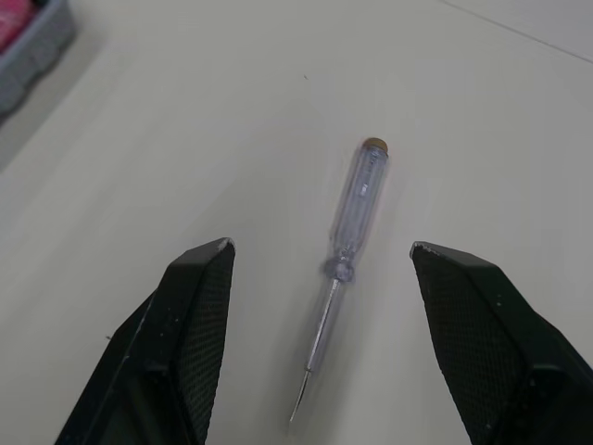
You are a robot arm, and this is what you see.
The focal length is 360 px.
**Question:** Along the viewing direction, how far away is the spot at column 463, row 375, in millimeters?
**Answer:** 74 mm.

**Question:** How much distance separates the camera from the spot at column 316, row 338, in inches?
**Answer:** 6.2 in.

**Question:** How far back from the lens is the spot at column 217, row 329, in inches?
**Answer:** 3.1 in.

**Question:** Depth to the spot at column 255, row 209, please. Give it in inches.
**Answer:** 6.8 in.

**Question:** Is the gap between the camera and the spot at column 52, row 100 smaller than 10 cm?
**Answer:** No.

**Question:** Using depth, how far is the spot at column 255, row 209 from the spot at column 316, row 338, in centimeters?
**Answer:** 6.5 cm.

